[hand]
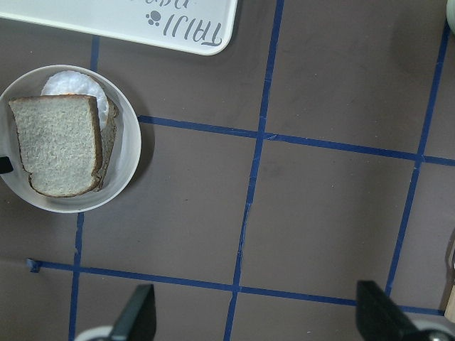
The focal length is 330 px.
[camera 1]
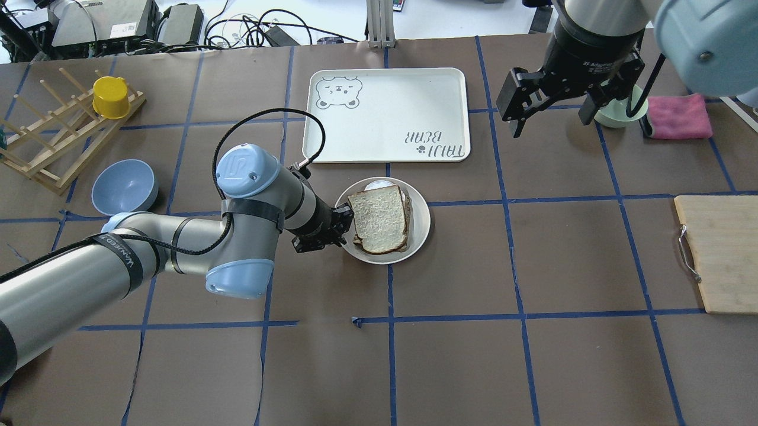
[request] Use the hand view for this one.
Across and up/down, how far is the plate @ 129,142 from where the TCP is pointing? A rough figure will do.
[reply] 6 in left and 2 in up should do it.
